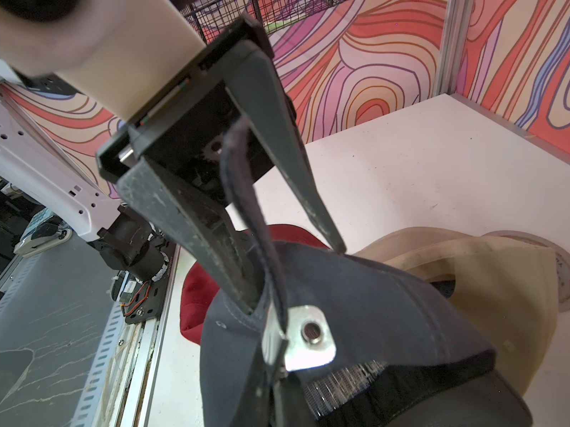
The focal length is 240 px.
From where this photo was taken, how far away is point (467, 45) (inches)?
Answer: 22.2 inches
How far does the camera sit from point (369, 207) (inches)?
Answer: 18.0 inches
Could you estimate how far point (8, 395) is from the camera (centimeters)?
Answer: 39.4 centimeters
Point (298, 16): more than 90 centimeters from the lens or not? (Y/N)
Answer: N
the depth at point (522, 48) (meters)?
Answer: 0.461 meters
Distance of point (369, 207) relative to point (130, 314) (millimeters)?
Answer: 479 millimeters
